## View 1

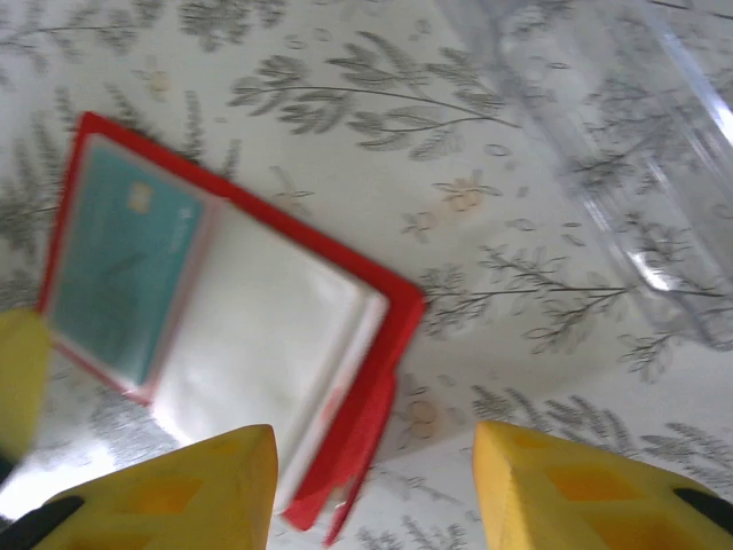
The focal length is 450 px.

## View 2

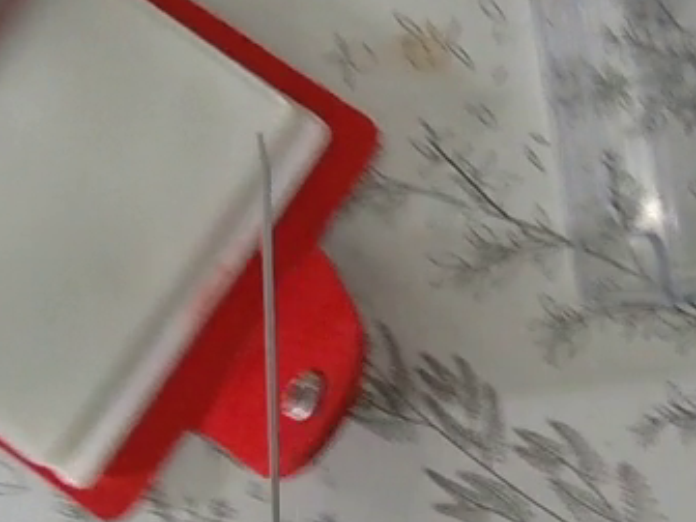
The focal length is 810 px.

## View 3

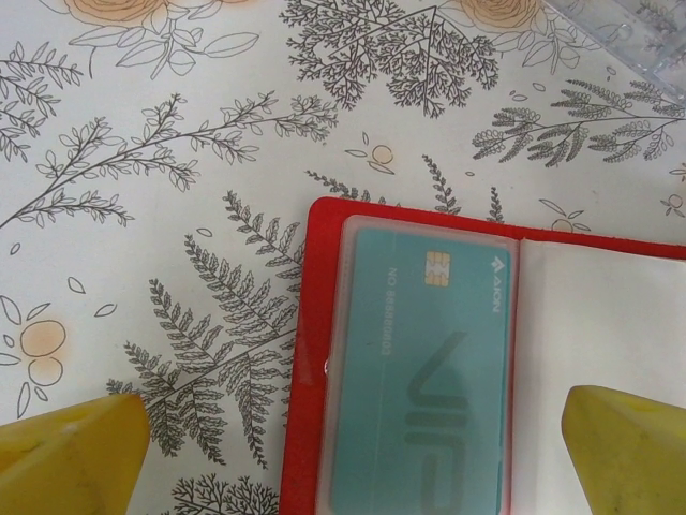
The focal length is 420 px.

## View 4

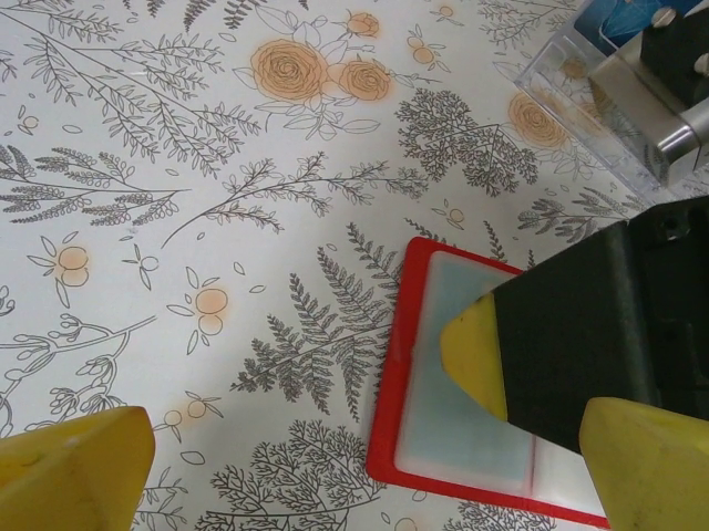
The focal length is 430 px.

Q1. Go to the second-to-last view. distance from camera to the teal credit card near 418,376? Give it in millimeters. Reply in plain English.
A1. The depth is 129 millimeters.

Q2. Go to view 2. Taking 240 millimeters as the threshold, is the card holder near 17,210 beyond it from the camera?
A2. No

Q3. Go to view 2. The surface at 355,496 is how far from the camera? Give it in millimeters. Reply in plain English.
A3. I'd estimate 181 millimeters.

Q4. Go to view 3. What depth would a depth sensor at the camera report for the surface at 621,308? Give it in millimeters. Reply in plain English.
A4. Approximately 146 millimeters.

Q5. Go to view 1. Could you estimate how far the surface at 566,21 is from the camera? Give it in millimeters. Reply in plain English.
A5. That's 122 millimeters.

